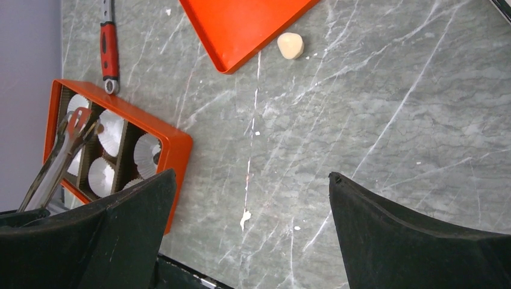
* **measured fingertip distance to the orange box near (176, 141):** 28.2 cm
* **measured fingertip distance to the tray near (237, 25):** 29.4 cm
